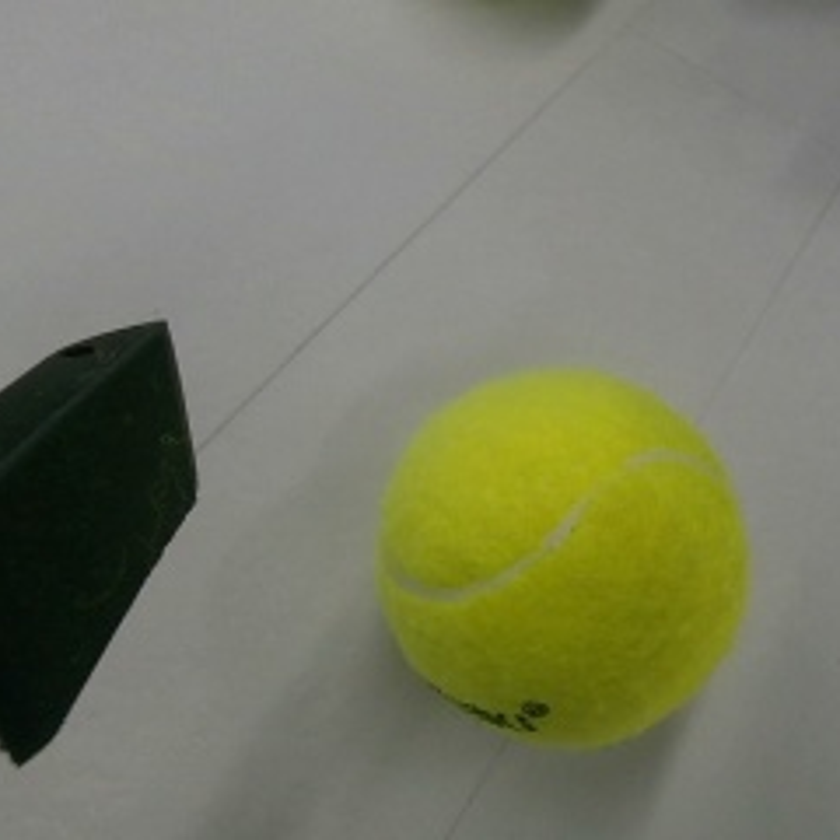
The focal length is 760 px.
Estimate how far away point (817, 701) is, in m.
0.171
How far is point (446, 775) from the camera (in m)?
0.151
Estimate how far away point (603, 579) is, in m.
0.111
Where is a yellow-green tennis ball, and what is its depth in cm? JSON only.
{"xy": [565, 558], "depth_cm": 11.1}
